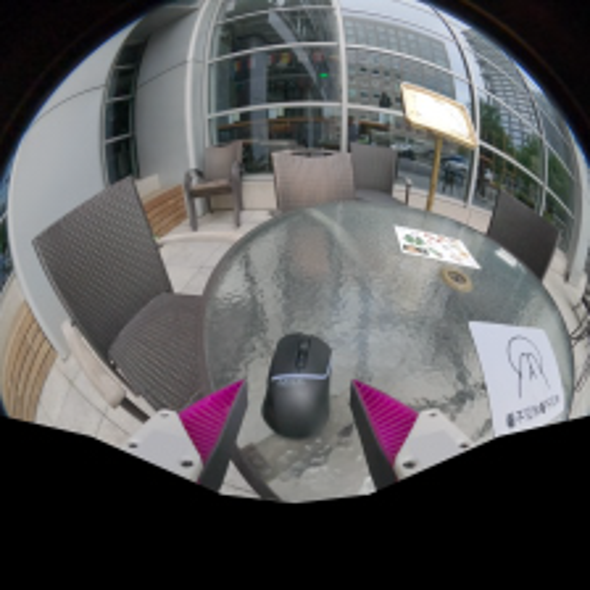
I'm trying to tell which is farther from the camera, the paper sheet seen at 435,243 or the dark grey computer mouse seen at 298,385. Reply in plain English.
Of the pair the paper sheet seen at 435,243 and the dark grey computer mouse seen at 298,385, the one farther out is the paper sheet.
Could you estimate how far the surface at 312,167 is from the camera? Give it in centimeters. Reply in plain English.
The surface at 312,167 lies at roughly 119.1 centimeters from the camera.
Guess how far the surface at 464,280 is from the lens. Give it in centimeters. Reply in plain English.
The depth of the surface at 464,280 is 37.2 centimeters.
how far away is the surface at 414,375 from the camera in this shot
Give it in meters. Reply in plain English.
Seen from the camera, the surface at 414,375 lies at a depth of 0.230 meters.
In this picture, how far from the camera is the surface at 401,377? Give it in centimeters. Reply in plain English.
The estimated depth of the surface at 401,377 from the camera is 22.9 centimeters.
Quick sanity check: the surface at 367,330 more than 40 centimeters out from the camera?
no
